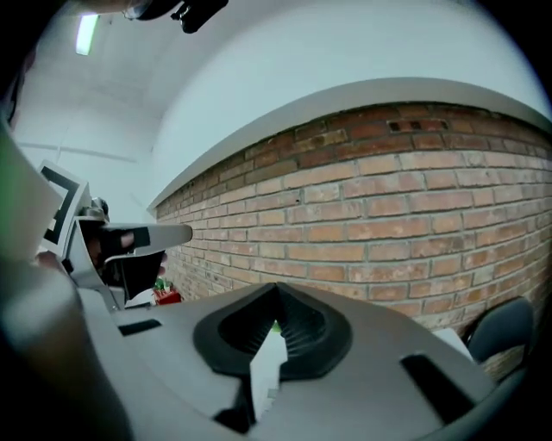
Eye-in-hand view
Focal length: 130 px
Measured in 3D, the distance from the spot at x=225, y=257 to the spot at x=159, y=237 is 51.4 cm.
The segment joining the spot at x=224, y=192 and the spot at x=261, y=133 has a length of 32.5 cm.
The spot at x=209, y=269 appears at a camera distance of 65.8 cm.
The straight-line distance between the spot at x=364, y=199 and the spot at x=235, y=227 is 48.4 cm.
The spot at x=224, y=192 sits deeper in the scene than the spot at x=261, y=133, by 20.0 cm.
